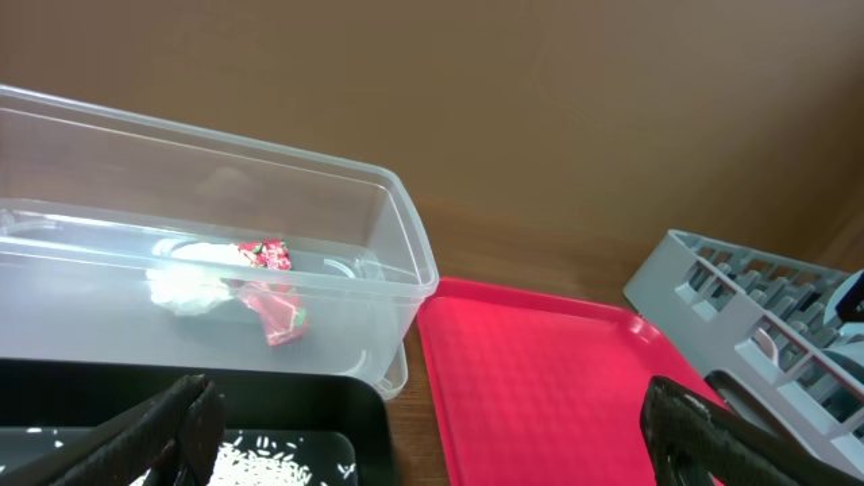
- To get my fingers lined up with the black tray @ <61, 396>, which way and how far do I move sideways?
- To line the gripper up with the black tray @ <61, 396>, it needs to move 18.7cm to the left.
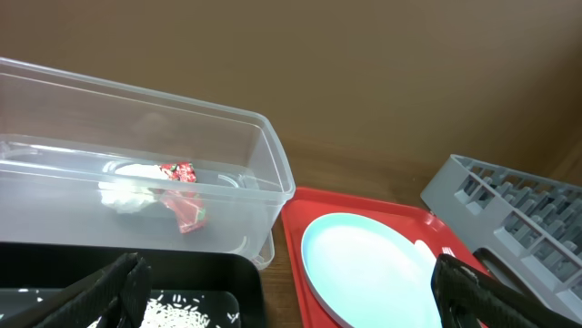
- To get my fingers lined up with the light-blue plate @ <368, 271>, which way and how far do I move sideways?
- To line the gripper up with the light-blue plate @ <368, 271>, it needs to move 9.4cm to the right.
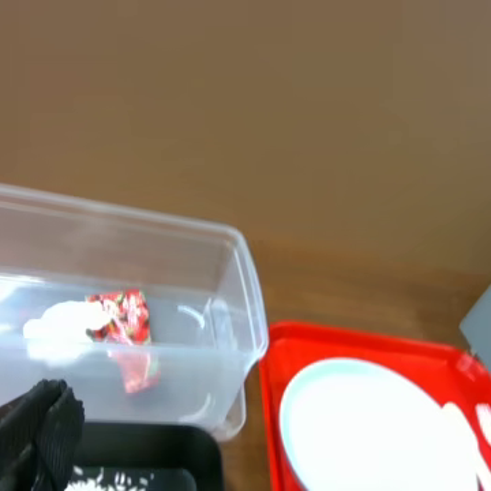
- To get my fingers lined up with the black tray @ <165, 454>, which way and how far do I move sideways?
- To line the gripper up with the black tray @ <165, 454>, it needs to move 9.3cm to the left.
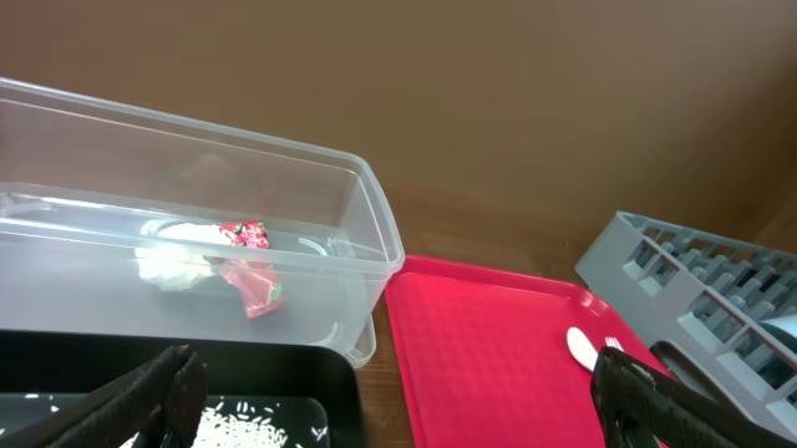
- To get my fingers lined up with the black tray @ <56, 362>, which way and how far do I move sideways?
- To line the gripper up with the black tray @ <56, 362>, it needs to move 18.7cm to the left.
